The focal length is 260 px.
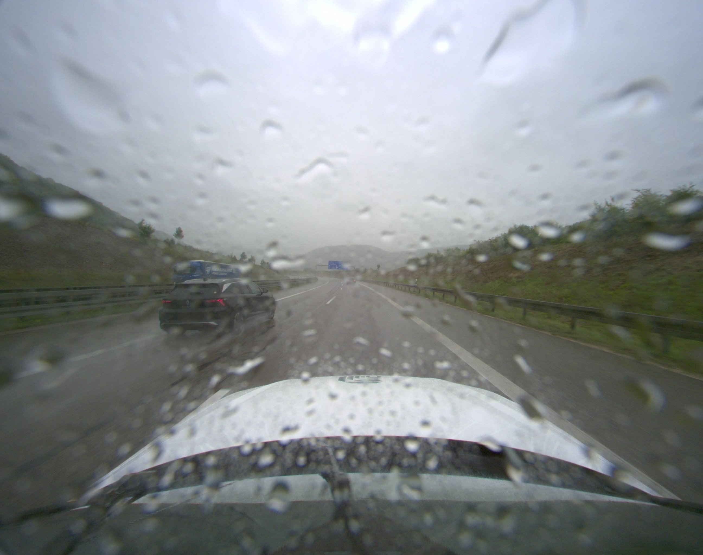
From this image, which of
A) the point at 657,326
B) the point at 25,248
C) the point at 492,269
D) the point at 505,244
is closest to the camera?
the point at 657,326

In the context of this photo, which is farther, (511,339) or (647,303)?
(647,303)

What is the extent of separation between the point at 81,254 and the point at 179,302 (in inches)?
2021

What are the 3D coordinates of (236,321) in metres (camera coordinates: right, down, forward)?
(-3.12, 1.16, 6.83)

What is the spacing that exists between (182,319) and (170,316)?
0.22 meters

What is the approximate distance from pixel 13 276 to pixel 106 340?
3610 centimetres

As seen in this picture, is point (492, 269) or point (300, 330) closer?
point (300, 330)

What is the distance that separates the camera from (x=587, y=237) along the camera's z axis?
53.3 ft

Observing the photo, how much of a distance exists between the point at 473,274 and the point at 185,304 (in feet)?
74.1

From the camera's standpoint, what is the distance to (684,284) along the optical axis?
8.03 m

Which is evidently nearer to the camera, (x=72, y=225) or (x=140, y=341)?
(x=140, y=341)

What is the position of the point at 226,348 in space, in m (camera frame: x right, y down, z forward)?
(-2.76, 1.53, 5.58)

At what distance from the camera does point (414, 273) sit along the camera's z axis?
48857mm

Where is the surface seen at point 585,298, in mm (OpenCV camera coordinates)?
(8985, 864, 10306)

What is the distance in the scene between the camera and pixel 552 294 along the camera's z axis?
39.5ft

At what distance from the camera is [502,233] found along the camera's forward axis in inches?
1047

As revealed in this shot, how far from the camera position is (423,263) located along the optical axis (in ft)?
170

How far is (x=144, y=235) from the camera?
6088 cm

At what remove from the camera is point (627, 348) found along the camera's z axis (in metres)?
5.28

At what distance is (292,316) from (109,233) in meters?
70.6

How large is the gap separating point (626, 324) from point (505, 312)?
5.63m

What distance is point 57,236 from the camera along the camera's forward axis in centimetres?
4085

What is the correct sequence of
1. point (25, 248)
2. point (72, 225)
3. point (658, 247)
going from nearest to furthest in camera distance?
point (658, 247)
point (25, 248)
point (72, 225)
